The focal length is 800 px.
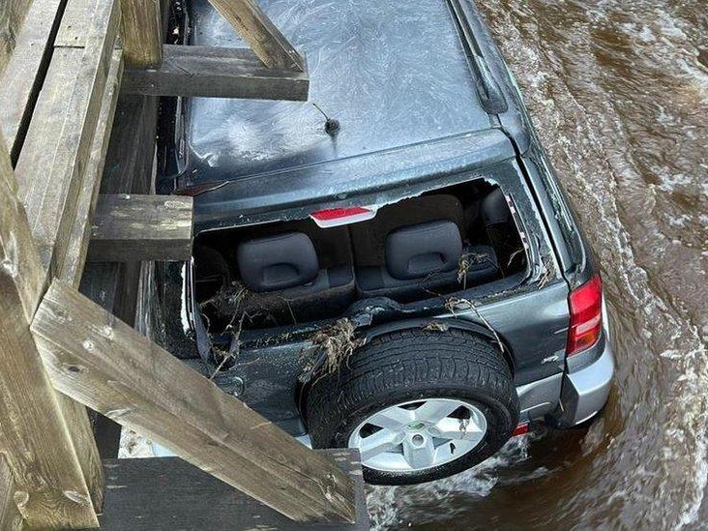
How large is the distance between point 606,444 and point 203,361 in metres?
2.29

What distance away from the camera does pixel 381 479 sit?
3.66m

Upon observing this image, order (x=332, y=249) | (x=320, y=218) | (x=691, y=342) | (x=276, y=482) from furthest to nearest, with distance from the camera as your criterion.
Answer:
(x=691, y=342) > (x=332, y=249) > (x=320, y=218) > (x=276, y=482)

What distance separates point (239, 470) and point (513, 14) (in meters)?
6.35

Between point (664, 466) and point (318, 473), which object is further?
point (664, 466)

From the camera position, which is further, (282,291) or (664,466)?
(664,466)

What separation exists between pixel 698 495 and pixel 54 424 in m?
3.39

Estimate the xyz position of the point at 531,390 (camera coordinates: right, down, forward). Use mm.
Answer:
(781, 549, 3551)

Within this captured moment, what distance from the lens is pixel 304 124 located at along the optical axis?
10.7 feet

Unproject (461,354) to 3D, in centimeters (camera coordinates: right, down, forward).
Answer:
(41, 34, 308)

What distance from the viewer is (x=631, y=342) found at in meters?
4.64

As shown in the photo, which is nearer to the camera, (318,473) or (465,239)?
(318,473)

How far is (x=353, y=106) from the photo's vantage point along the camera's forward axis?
10.8ft

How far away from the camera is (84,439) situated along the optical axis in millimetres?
1801

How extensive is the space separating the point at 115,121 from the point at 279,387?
1.25 meters

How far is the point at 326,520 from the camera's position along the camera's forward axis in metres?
2.14

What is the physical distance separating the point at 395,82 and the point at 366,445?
157 centimetres

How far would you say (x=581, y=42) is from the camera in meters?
7.01

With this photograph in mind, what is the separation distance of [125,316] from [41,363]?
3.95 feet

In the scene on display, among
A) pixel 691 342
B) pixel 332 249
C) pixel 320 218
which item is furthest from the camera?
pixel 691 342

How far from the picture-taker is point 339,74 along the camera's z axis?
3.47 metres

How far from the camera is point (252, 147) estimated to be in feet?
10.5

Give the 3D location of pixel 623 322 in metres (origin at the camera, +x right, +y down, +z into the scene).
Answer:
(1.58, 0.34, 4.76)
